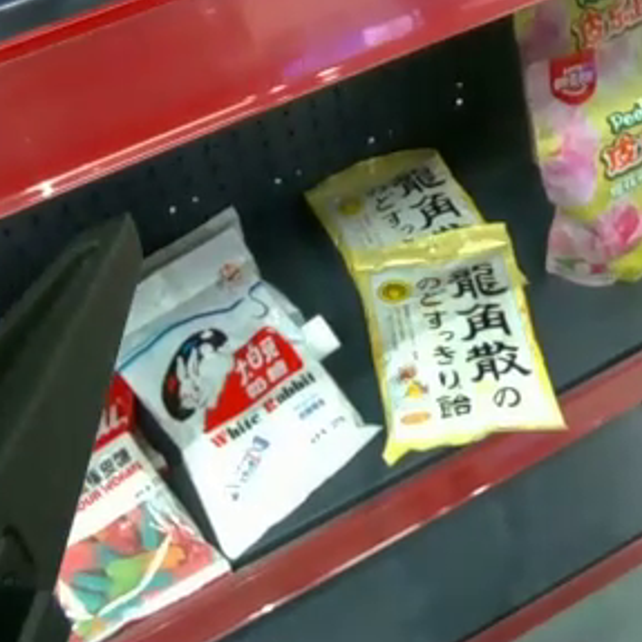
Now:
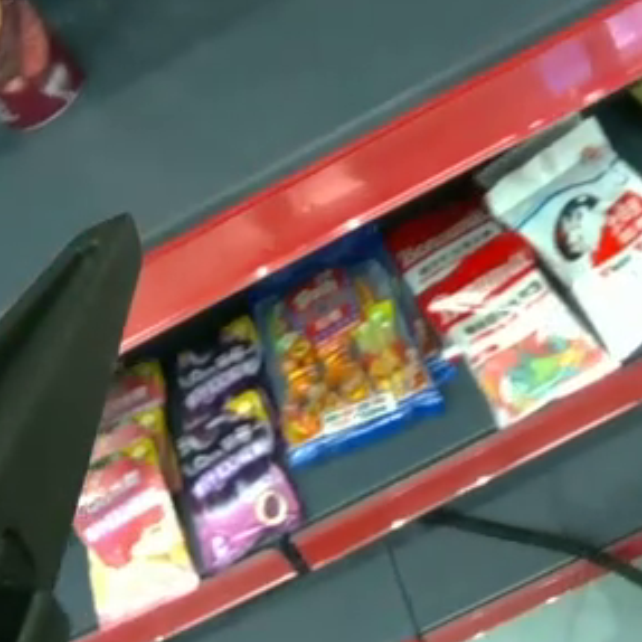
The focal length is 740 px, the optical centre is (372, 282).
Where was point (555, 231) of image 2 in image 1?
[166, 377]
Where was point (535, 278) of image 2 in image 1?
[124, 445]
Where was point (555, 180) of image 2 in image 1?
[181, 306]
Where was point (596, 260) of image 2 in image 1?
[211, 421]
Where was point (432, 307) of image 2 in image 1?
out of view
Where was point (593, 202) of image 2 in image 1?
[221, 340]
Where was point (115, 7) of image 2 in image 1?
out of view
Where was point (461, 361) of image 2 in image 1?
hidden
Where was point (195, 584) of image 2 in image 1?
out of view
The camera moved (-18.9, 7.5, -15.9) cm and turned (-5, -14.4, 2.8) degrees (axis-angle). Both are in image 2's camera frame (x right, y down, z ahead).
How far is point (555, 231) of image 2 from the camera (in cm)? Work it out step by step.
In image 1: (166, 377)
Lens distortion: small
With the camera's turn undone = (166, 377) rotated by (5, 14.4, -2.8) degrees = (361, 314)
Disparity in x = 361 - 555 = -194 px
Pixels from centre = 361 - 372 = -11 px
Depth = (focal length · move right - pixels from centre · move ahead) / disparity = (740 · (-18.9) - (-11) · (-15.9)) / (-194) = (-13986 - 174.9) / (-194) = -14160.9 / (-194) = 73.0 cm
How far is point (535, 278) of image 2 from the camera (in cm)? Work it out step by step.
In image 1: (124, 445)
Lens distortion: small
With the camera's turn undone = (124, 445) rotated by (5, 14.4, -2.8) degrees = (327, 379)
Disparity in x = 327 - 535 = -208 px
Pixels from centre = 327 - 372 = -45 px
Depth = (focal length · move right - pixels from centre · move ahead) / disparity = (740 · (-18.9) - (-45) · (-15.9)) / (-208) = (-13986 - 715.5) / (-208) = -14701.5 / (-208) = 70.7 cm
